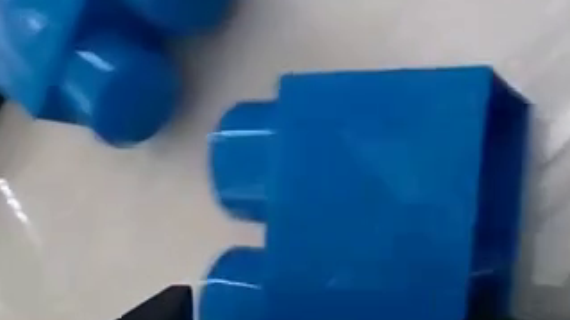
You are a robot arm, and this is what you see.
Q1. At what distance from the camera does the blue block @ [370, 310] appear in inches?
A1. Approximately 3.5 inches.

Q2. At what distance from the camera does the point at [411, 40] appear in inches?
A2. Approximately 5.3 inches.

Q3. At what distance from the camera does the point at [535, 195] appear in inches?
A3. Approximately 4.7 inches.

